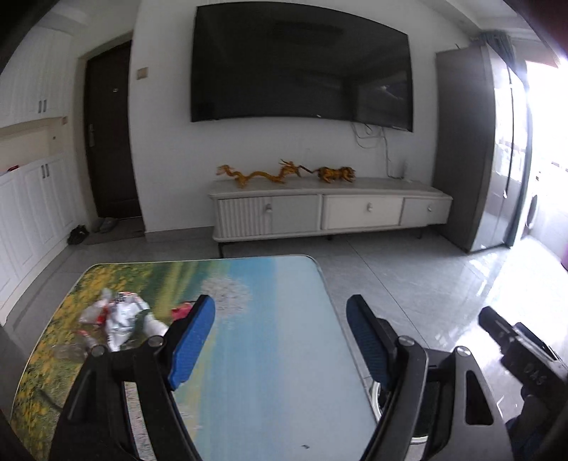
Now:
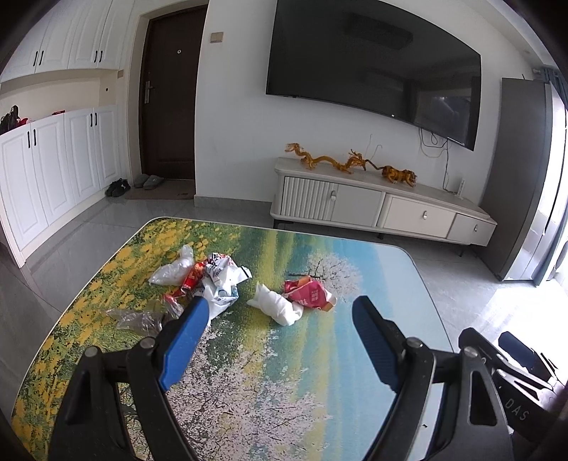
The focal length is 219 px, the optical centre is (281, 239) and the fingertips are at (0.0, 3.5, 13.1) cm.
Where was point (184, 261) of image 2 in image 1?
[100, 302]
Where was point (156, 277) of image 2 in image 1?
[83, 318]
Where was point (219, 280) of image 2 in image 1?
[115, 315]
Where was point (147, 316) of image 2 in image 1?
[76, 347]
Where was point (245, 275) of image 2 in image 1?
[139, 307]
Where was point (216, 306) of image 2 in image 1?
[118, 336]
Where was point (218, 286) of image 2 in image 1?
[115, 319]
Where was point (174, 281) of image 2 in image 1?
[95, 319]
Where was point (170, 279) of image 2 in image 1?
[91, 318]
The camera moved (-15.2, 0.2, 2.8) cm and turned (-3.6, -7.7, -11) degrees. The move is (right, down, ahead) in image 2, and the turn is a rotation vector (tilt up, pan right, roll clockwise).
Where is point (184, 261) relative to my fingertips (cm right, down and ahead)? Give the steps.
Match in image 1: (100, 302)
Lens distortion: too large to triangulate
Depth: about 29.0 cm
Right of the camera: about -13.8 cm
Down from the camera: about 3.1 cm
From the fingertips = (right, down, depth) - fingertips = (-13.8, 3.1, 29.0) - (0.0, 3.5, 13.1) = (-13.8, -0.4, 15.9) cm
Between the fingers? no
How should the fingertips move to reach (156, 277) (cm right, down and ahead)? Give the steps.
Match in image 1: (83, 318)
Lens distortion: too large to triangulate
Depth: about 26.5 cm
Right of the camera: about -17.3 cm
Down from the camera: about 5.3 cm
From the fingertips = (right, down, depth) - fingertips = (-17.3, 5.3, 26.5) - (0.0, 3.5, 13.1) = (-17.3, 1.8, 13.4) cm
Between the fingers? no
